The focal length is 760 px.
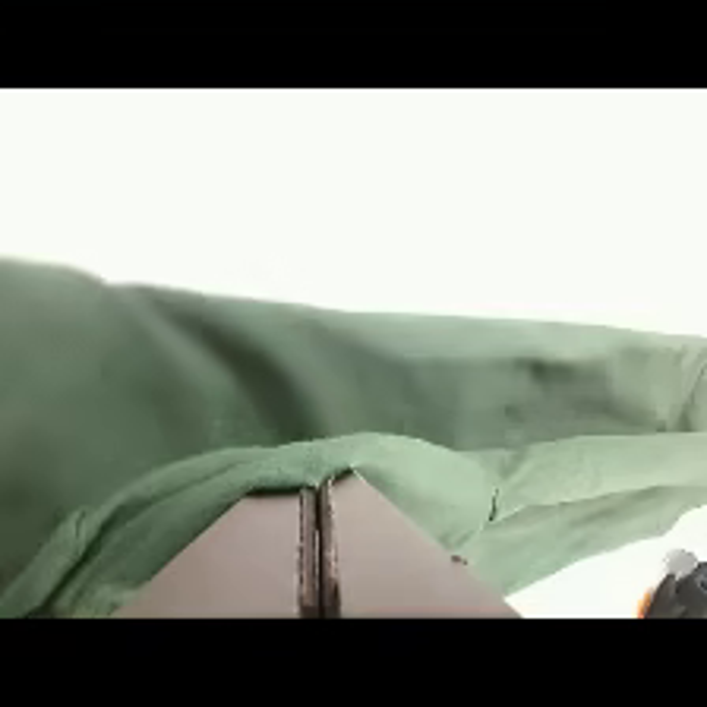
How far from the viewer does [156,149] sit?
21.2 cm

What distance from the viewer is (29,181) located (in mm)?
190

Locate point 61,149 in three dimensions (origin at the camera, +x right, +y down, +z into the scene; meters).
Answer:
(-0.068, -0.055, 0.193)

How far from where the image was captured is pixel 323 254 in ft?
0.887

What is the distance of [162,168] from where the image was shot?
0.705ft

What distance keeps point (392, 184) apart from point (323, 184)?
38 millimetres

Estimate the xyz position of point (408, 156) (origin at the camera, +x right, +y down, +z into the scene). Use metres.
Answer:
(0.030, -0.080, 0.290)

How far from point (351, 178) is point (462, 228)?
7.5cm

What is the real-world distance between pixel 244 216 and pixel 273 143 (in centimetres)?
2.5

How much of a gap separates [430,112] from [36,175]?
160mm

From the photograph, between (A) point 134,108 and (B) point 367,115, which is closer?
(A) point 134,108

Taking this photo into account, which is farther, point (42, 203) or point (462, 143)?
point (462, 143)

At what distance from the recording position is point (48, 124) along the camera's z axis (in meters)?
0.189

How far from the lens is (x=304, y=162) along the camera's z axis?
0.831ft

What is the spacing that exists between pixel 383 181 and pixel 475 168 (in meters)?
0.059

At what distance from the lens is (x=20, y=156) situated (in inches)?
7.34

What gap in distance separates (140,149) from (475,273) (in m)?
0.180

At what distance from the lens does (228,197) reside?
0.235 metres

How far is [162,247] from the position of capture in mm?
222

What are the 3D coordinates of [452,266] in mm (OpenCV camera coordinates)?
(54, -43, 330)

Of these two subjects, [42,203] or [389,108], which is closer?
[42,203]
